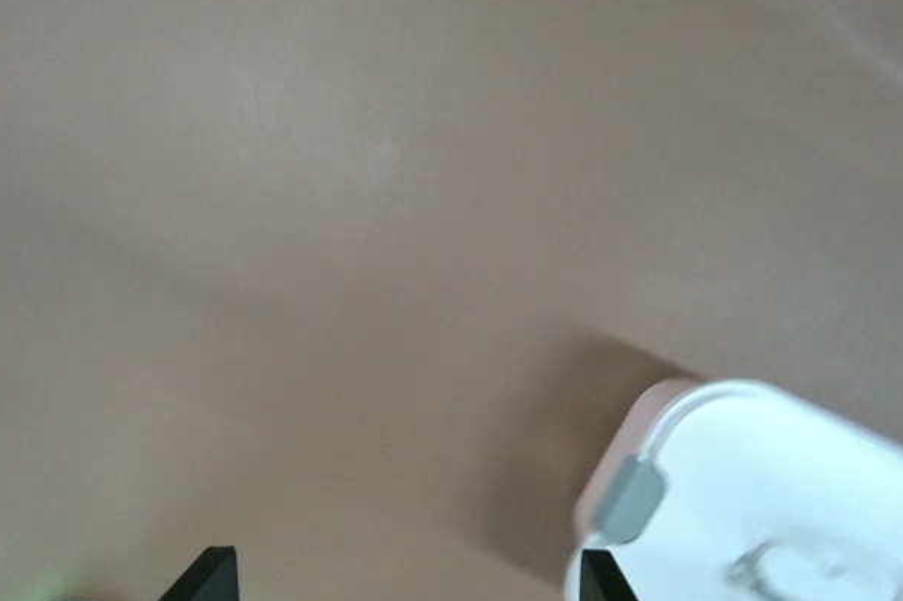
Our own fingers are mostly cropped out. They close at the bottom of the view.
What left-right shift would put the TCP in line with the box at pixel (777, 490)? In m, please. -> right 0.252
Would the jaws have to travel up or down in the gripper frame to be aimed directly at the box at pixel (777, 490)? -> down
